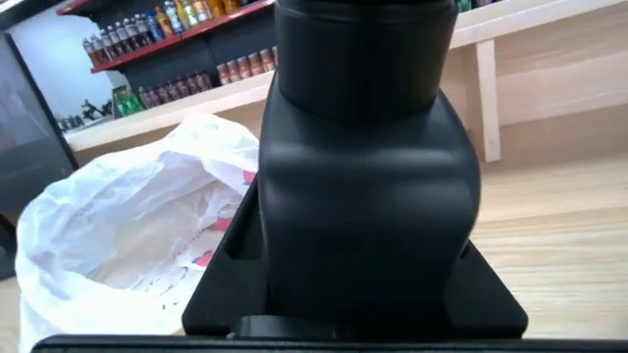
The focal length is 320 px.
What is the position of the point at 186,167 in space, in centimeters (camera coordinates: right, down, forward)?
(-20.2, -1.4, 51.9)

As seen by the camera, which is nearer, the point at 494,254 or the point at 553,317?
the point at 553,317

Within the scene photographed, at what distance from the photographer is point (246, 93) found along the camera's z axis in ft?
1.542

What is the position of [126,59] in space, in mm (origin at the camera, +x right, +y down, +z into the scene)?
(-1207, -759, 2075)

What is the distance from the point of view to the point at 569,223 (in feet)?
1.029

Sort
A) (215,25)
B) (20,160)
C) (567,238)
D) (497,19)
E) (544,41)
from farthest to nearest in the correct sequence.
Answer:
(215,25) → (20,160) → (544,41) → (497,19) → (567,238)

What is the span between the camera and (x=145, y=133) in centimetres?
60.6

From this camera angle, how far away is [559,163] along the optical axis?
15.33 inches

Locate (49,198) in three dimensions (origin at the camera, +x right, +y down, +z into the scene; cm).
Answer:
(-34.8, 3.0, 42.4)

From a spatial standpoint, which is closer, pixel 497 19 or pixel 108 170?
pixel 497 19

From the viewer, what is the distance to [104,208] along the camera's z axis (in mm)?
490

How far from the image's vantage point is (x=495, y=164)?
16.97 inches

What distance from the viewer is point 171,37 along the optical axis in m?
1.991

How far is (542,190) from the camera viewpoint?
362 mm

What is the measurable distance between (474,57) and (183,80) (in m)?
2.046

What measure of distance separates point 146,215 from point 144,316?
9.70 inches

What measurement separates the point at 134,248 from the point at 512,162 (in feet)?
1.931

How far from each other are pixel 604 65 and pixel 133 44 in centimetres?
235.6

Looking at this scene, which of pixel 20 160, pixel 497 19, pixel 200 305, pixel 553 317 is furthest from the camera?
pixel 20 160

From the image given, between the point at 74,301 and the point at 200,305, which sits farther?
the point at 74,301

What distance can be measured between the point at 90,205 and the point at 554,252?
57.5cm

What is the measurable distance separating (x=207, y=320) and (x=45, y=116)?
0.707 m

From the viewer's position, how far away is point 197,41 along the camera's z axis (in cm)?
211.4
